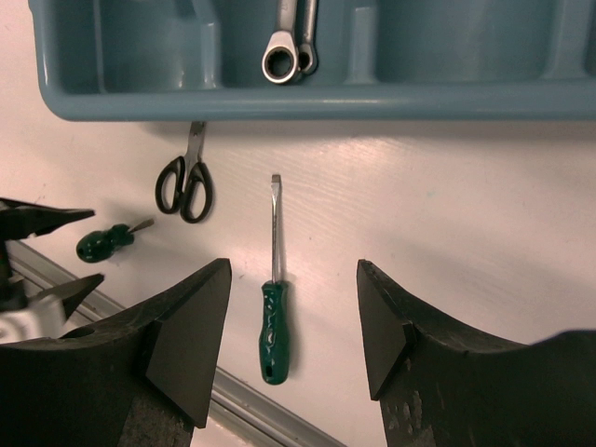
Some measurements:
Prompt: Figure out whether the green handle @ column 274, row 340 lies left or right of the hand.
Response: From the hand's current position, the green handle @ column 274, row 340 is to the left.

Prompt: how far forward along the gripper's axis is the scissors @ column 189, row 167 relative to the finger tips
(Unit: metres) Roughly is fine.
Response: In the gripper's forward direction, the gap from the tips to the scissors @ column 189, row 167 measures 0.19 metres.

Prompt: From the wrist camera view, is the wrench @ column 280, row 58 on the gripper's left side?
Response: yes

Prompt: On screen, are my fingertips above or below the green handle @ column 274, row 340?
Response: The fingertips appear above the green handle @ column 274, row 340 in the image.

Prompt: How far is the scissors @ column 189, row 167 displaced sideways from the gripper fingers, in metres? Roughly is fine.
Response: Relative to the jaws, the side-to-side position of the scissors @ column 189, row 167 is 0.11 metres to the left.

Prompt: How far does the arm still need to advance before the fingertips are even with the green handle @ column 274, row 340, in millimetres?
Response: The remaining forward travel before the fingers are even with the green handle @ column 274, row 340 is 50 millimetres.

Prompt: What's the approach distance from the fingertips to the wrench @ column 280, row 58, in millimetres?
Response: Along the tool axis, the wrench @ column 280, row 58 sits beyond the tool tip by 217 millimetres.

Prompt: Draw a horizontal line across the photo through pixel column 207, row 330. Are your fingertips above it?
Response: Yes.

